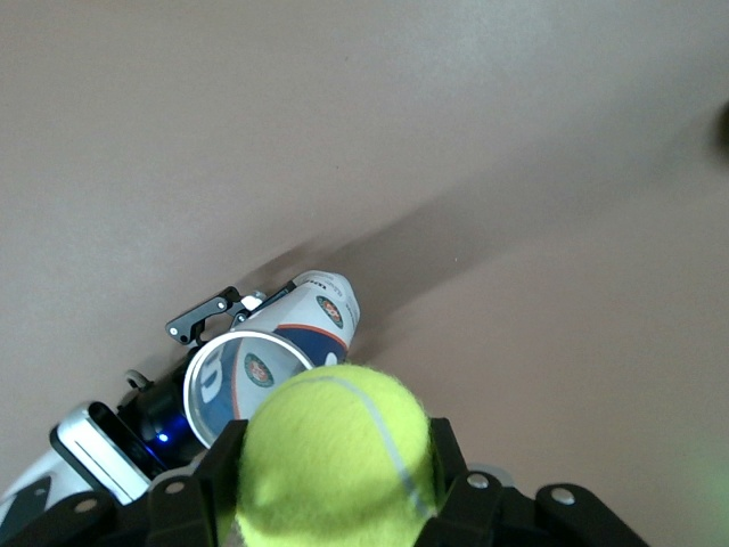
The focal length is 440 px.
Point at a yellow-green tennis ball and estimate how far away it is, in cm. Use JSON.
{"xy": [337, 466], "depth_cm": 11.8}
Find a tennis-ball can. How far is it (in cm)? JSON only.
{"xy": [297, 333], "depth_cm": 25.8}
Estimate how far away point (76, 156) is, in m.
0.400
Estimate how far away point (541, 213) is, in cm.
40.1
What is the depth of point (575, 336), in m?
0.436
